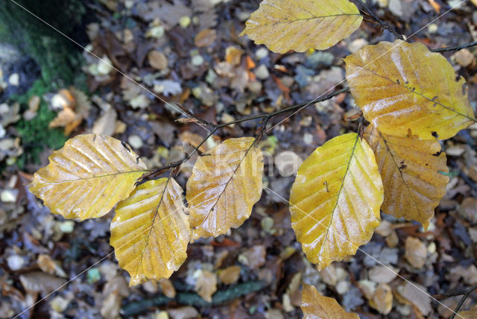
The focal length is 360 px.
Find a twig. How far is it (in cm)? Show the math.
Position in the image: (239, 120)
Edge pixels: (141, 178), (348, 87)
Size in pixels = √((348 − 141)² + (178 − 87)²) = 226 px
Physical size ≈ 13.0 cm
Distance from the camera = focal length × physical size ÷ size in pixels = 360 × 13.0 ÷ 226 = 20.7 cm
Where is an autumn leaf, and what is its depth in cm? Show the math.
Position in the image: (336, 200)
Edge pixels: (320, 268), (352, 133)
Size in pixels = √((352 − 320)² + (268 − 133)²) = 139 px
Physical size ≈ 7.7 cm
Distance from the camera = focal length × physical size ÷ size in pixels = 360 × 7.7 ÷ 139 = 19.9 cm
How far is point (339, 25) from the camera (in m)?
0.203
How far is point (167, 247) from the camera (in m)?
0.207
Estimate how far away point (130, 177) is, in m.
0.214
